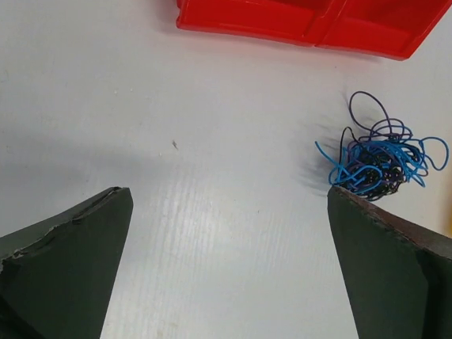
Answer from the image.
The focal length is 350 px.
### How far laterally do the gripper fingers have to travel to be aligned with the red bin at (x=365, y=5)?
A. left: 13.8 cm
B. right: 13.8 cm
B. right: 13.8 cm

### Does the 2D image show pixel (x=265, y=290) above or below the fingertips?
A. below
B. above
A. below

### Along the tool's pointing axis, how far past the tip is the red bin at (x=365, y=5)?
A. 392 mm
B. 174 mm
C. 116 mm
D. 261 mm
D. 261 mm

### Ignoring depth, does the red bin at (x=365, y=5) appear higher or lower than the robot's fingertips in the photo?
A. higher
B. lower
A. higher

